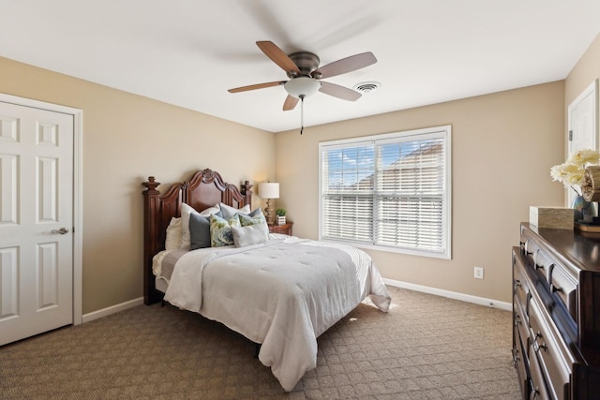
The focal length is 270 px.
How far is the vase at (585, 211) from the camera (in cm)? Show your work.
Edge pixels: (580, 195), (580, 222)
Real span: about 14.9 cm
Span in pixels = 222 - 195 = 27 px
Depth = focal length * real span / span in pixels = 270 * 14.9 / 27 = 149.0 cm
